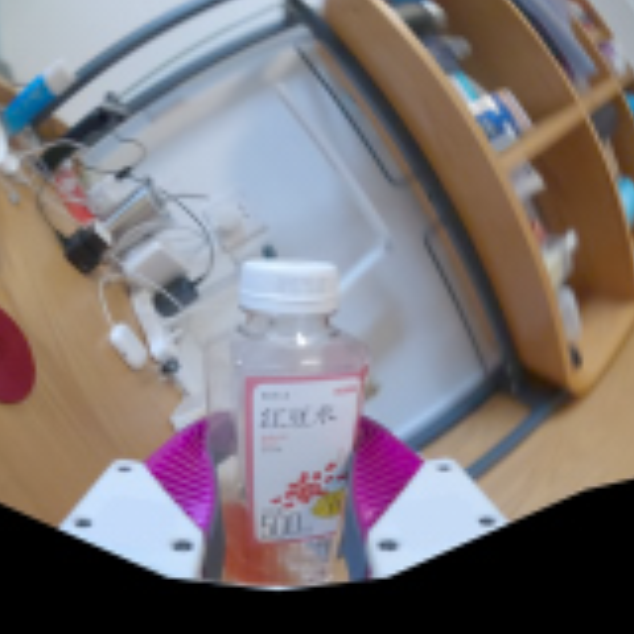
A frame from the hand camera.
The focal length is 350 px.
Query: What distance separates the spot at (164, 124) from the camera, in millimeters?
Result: Looks like 515mm.
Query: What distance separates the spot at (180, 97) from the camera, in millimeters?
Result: Looks like 507mm.
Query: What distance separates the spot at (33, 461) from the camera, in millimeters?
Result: Looks like 163mm.
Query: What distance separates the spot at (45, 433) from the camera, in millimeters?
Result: Looks like 191mm.
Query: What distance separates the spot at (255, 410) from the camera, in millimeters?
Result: Looks like 104mm.
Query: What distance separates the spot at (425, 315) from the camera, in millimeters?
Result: Looks like 647mm.
